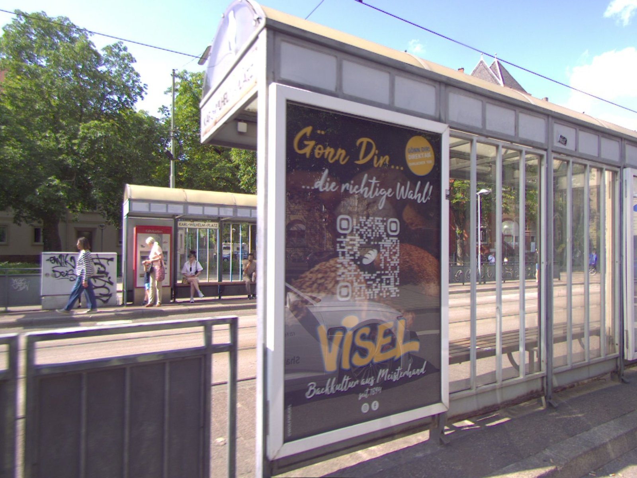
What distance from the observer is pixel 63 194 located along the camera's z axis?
1785cm

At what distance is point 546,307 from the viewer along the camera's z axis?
3.34 m

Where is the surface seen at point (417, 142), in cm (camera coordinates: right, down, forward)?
(66, -61, 261)

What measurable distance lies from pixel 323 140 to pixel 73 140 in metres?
22.2

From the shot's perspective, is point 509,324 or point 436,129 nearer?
point 436,129

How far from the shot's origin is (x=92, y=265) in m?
8.64

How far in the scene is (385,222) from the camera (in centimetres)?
250

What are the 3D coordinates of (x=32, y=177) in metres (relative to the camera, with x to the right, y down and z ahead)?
(-13.38, -2.78, 18.23)

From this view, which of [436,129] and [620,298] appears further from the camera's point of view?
[620,298]

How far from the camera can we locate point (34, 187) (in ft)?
69.6

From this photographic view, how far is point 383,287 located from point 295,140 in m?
1.01

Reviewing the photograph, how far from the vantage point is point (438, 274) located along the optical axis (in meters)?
2.62

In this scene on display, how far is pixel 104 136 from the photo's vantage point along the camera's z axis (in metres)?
18.6

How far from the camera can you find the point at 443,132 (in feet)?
8.57

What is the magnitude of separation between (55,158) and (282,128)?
21335 millimetres

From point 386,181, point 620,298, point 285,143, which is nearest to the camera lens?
point 285,143

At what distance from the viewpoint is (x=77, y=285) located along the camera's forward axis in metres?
8.36

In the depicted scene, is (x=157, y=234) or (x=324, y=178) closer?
(x=324, y=178)

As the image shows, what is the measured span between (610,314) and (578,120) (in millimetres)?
1874

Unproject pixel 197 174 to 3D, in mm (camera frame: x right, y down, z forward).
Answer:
(-6987, -3582, 22587)

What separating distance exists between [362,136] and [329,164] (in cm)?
31

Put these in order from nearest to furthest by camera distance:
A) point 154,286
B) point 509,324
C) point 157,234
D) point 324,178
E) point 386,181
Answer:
1. point 324,178
2. point 386,181
3. point 509,324
4. point 154,286
5. point 157,234

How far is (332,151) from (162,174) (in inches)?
908
